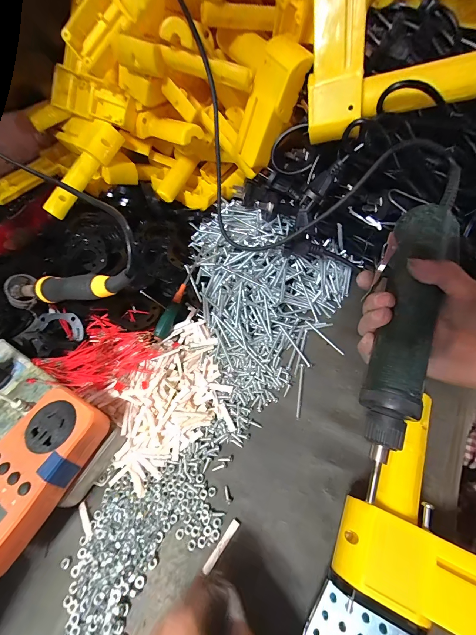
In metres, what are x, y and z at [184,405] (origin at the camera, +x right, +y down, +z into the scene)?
(-0.054, 0.088, 0.278)

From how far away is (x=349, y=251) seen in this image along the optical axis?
37.7cm

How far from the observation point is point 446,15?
0.378 metres

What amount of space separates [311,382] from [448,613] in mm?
177

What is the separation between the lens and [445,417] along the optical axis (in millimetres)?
262

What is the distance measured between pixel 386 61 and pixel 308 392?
1.202 ft

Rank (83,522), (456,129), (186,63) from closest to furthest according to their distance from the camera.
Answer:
1. (83,522)
2. (456,129)
3. (186,63)

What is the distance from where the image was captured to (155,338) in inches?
13.13

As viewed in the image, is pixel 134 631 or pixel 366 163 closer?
pixel 134 631

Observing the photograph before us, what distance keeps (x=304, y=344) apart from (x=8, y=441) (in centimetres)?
29.5

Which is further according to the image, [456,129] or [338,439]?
[456,129]

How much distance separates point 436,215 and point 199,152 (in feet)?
1.150

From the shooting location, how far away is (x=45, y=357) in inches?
12.76

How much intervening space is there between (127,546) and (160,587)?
0.040 meters

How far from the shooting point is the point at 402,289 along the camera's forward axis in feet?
0.751

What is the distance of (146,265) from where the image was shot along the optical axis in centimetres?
38.4

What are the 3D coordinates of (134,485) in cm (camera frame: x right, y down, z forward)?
(-9.5, 15.5, 25.6)

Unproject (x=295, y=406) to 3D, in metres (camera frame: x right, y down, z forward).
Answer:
(0.060, 0.092, 0.285)

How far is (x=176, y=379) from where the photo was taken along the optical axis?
29.4cm

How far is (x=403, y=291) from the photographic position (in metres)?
0.228

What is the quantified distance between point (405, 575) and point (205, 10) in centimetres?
54.0

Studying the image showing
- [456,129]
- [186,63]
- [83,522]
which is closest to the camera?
[83,522]

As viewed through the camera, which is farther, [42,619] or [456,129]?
[456,129]
